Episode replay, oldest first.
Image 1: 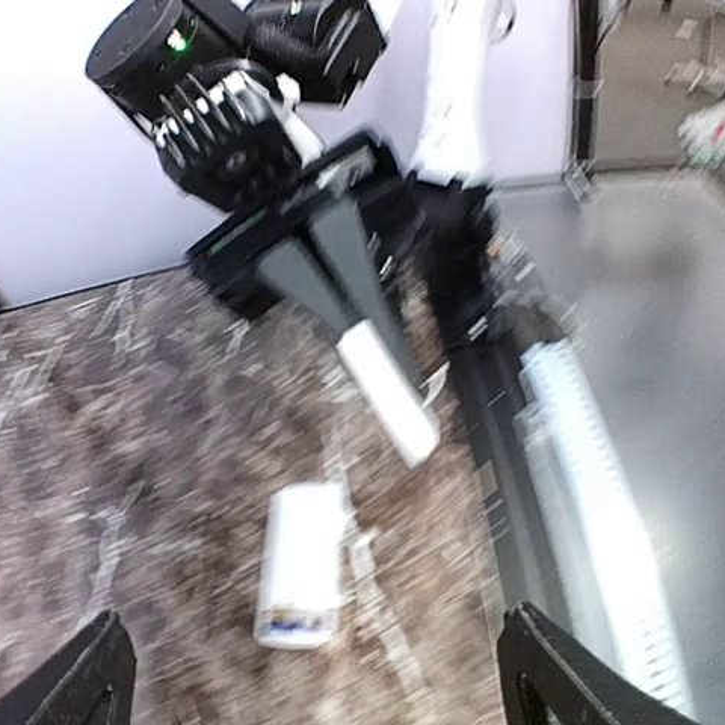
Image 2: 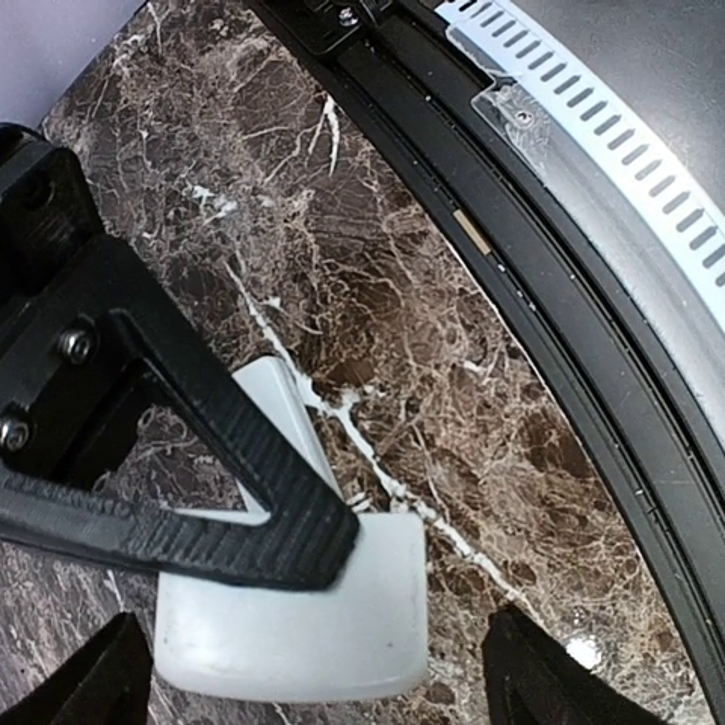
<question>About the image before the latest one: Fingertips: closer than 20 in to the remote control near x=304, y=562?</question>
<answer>Yes.</answer>
